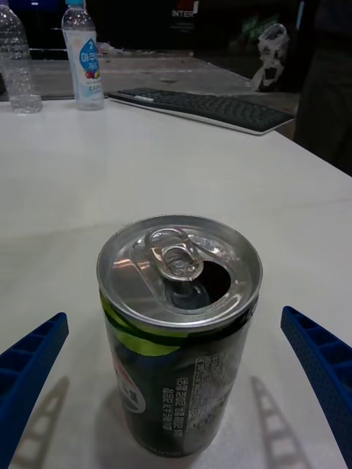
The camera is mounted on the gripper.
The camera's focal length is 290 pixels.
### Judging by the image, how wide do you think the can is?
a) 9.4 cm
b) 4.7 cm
b)

